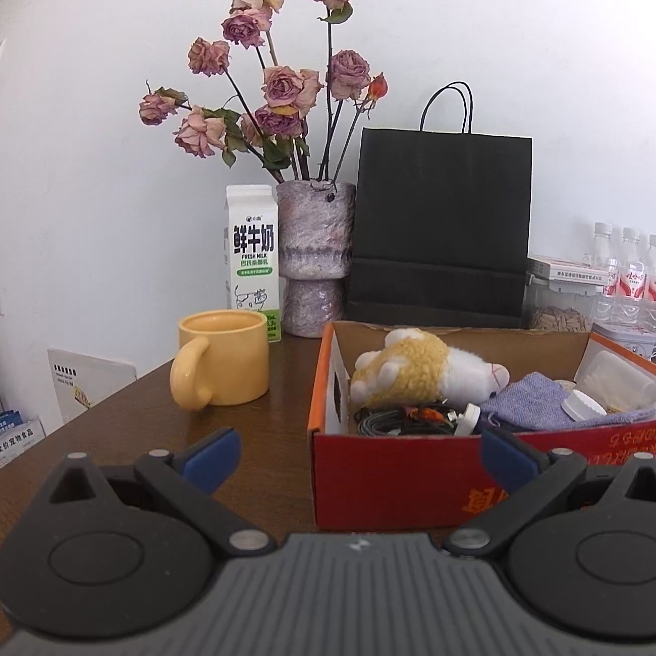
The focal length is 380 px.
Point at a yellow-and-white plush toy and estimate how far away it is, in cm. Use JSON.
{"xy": [417, 370], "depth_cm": 28.1}
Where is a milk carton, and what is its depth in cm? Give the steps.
Location: (252, 233)
Edges: (225, 264), (278, 262)
Apparent size = sqrt((278 - 225)^2 + (264 - 262)^2) = 53 px
Physical size ≈ 7.6 cm
Depth = focal length * physical size / apparent size = 380 * 7.6 / 53 = 54.5 cm
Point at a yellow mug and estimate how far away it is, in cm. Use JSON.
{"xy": [221, 361], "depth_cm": 33.4}
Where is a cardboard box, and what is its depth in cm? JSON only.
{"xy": [423, 481], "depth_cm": 19.0}
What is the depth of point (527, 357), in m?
0.415
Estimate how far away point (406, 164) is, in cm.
49.9
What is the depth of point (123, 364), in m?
0.809
